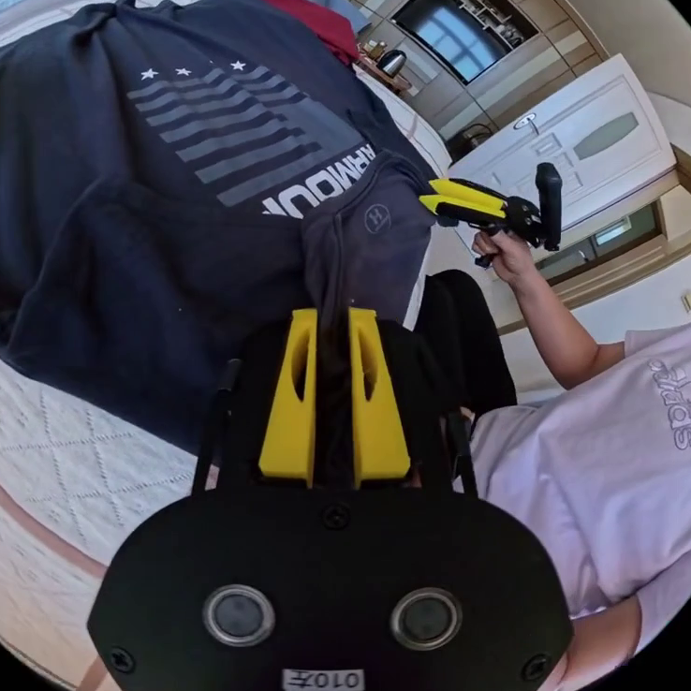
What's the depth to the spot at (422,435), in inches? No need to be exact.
Approximately 3 in.
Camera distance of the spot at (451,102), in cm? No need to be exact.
Somewhere near 213 cm.
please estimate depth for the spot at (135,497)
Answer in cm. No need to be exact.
9 cm, roughly.
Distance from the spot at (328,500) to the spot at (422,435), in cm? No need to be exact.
About 3 cm, straight-line.
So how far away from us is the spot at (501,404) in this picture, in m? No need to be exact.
I'd say 0.43 m.
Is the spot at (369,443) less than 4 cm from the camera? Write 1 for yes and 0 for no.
0
